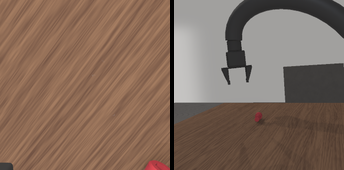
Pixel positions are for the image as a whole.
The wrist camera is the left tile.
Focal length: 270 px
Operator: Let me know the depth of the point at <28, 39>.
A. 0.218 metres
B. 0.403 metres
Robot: A
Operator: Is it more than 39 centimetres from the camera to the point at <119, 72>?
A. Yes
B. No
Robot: B
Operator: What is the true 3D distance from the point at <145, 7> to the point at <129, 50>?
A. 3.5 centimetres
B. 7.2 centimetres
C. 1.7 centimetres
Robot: A
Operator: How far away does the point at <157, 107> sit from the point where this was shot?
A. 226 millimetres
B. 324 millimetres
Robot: A
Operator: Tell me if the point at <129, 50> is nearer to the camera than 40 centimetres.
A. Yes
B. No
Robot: A
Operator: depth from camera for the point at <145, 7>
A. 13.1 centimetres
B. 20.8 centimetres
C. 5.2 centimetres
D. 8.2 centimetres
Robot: B
